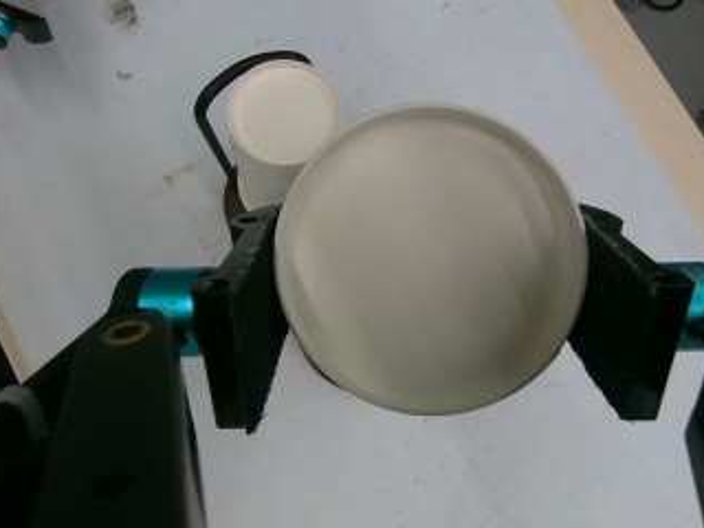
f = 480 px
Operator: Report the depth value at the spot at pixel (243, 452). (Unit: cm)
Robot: Approximately 33.7 cm.
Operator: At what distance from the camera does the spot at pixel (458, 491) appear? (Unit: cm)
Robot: Approximately 33.8 cm.
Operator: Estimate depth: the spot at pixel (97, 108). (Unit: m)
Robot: Approximately 0.378 m.
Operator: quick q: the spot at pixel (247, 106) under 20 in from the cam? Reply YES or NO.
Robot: YES.
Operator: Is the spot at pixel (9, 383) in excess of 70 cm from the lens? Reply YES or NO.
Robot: NO.
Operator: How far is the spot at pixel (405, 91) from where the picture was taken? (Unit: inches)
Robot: Approximately 15.4 in.
